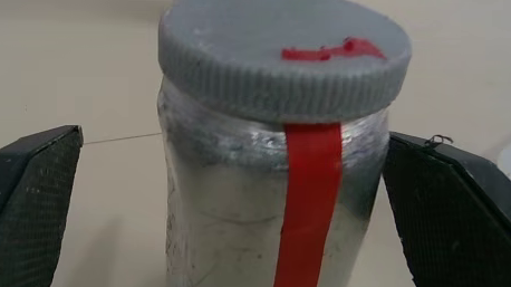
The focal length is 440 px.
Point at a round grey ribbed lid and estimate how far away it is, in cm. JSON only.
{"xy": [240, 47], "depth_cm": 7.2}
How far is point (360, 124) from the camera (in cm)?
7.4
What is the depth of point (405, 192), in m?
0.081
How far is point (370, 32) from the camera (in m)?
0.081
